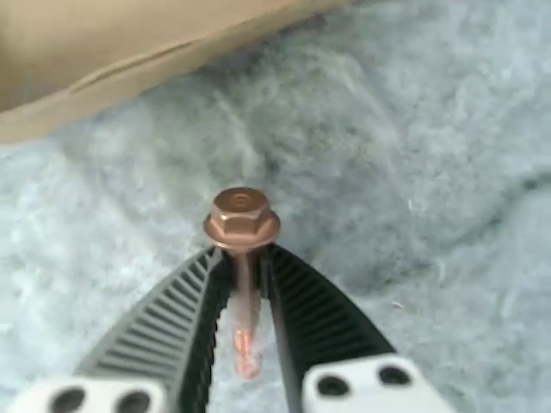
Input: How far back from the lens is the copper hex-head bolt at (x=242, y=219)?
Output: About 11.1 centimeters from the camera.
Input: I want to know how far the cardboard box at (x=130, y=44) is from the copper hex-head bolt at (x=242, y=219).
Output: I'd say 8.5 centimeters.
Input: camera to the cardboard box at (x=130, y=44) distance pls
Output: About 14.5 centimeters from the camera.
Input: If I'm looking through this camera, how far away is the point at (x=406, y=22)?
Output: Somewhere near 13.9 centimeters.
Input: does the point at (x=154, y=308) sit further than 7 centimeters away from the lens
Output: Yes.
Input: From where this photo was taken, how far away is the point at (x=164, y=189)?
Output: Depth: 14.8 centimeters.
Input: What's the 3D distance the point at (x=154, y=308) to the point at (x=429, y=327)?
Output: Approximately 10.9 centimeters.
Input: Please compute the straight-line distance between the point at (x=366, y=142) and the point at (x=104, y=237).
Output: Close to 10.7 centimeters.
